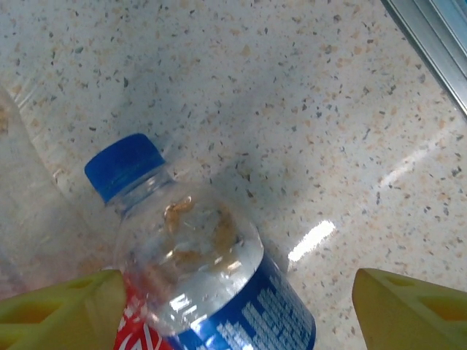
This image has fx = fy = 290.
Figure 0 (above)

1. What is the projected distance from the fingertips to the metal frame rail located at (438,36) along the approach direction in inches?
~3.3 inches.
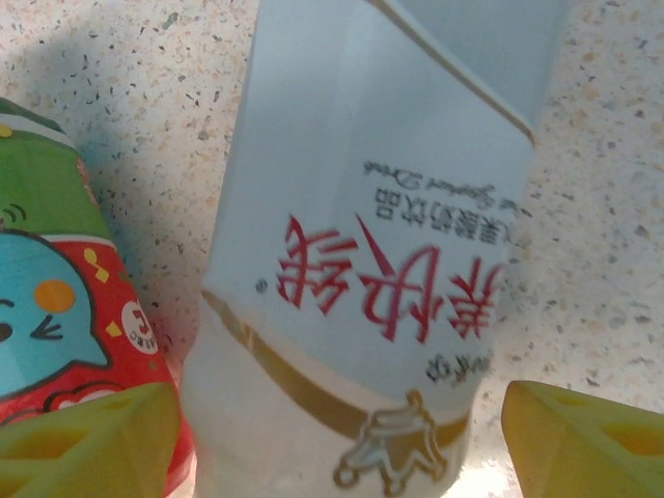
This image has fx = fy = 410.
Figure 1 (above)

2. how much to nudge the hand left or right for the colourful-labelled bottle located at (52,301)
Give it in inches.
2.9 inches left.
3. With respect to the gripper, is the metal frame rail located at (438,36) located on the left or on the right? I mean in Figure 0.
Right.
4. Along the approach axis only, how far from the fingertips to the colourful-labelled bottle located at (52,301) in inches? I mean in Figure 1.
~0.7 inches.
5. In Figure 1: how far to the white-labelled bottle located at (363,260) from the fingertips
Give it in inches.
~1.8 inches.
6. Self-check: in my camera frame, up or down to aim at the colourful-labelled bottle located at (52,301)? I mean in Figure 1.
Up.
